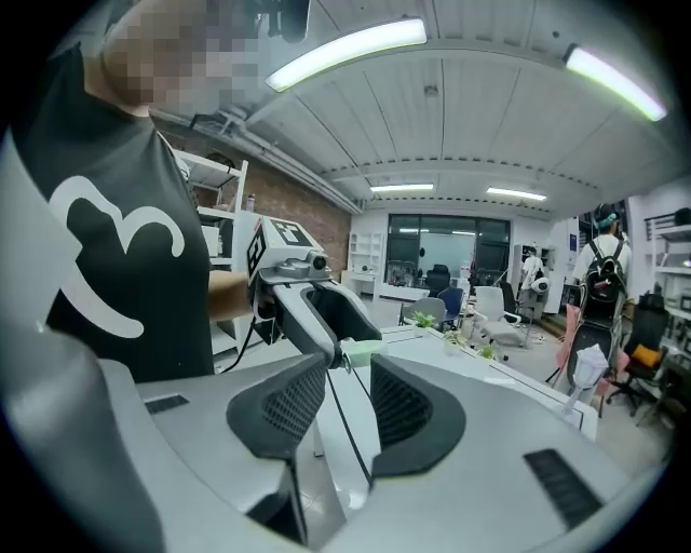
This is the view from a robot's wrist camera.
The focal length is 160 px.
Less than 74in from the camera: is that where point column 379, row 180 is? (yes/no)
no

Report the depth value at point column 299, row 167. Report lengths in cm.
That's 233.2cm.

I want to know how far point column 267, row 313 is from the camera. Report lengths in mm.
Roughly 178mm.

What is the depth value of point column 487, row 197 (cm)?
Looks like 302.6cm.

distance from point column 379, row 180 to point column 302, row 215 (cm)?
Close to 188.1cm.

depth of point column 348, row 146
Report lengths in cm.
It's about 224.1cm away.

